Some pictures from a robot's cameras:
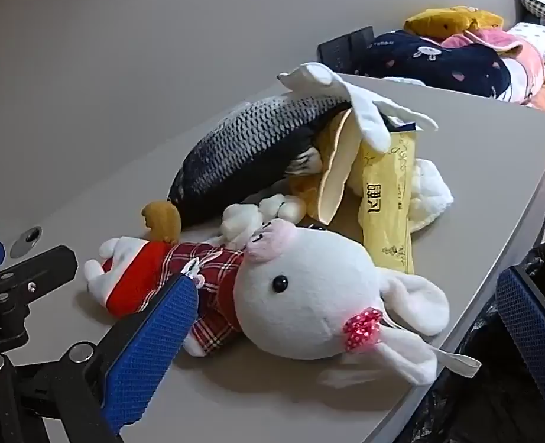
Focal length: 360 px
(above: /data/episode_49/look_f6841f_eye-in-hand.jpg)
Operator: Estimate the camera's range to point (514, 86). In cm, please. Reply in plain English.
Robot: In camera coordinates, point (514, 86) has a depth of 67.5cm.
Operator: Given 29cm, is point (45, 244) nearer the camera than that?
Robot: No
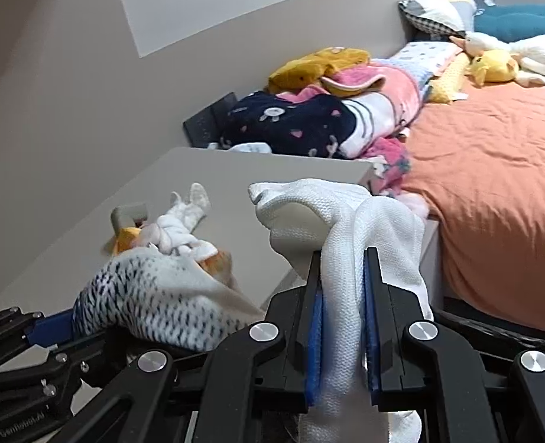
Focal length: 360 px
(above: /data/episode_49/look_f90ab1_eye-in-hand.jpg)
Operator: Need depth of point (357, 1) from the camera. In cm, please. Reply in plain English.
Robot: From where the picture was taken, point (357, 1) is about 123.6cm away.
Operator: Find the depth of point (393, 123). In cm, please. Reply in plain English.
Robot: The picture puts point (393, 123) at a depth of 93.3cm.
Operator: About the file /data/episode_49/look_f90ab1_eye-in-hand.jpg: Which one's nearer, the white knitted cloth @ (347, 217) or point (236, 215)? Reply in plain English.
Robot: Looking at the white knitted cloth @ (347, 217) and point (236, 215), the camera sits closer to the white knitted cloth @ (347, 217).
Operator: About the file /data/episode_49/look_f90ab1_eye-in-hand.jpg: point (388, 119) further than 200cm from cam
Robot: No
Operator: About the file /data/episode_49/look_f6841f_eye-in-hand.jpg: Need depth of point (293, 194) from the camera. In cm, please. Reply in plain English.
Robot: The distance between the lens and point (293, 194) is 32.4cm.
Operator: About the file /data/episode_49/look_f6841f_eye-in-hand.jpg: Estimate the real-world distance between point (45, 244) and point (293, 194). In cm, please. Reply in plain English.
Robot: The vector from point (45, 244) to point (293, 194) has a length of 34.3cm.
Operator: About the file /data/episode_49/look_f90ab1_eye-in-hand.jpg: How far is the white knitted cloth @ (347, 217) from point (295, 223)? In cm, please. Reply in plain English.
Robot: Going straight from the white knitted cloth @ (347, 217) to point (295, 223) covers 1.9cm.
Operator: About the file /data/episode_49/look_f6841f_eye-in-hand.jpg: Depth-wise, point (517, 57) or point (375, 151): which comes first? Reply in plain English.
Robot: Comparing point (517, 57) with point (375, 151), the nearer to the camera is point (375, 151).
